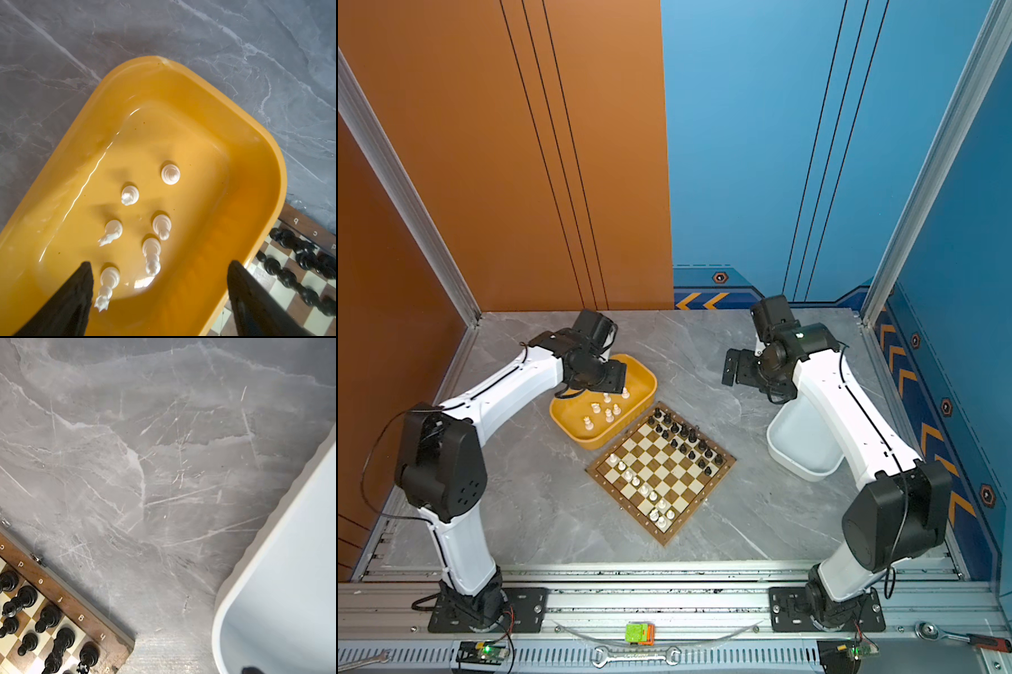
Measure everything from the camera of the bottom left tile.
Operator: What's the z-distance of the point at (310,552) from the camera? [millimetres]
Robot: Close to 287 millimetres.
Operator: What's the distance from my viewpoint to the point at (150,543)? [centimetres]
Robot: About 28.8 centimetres.
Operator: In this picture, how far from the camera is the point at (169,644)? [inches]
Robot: Maybe 11.5 inches.
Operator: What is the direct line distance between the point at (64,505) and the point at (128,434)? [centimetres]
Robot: My estimate is 8.9 centimetres.
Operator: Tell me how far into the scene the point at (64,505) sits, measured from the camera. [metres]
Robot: It's roughly 0.286 metres from the lens.
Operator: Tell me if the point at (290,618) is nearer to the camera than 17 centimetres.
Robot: No.
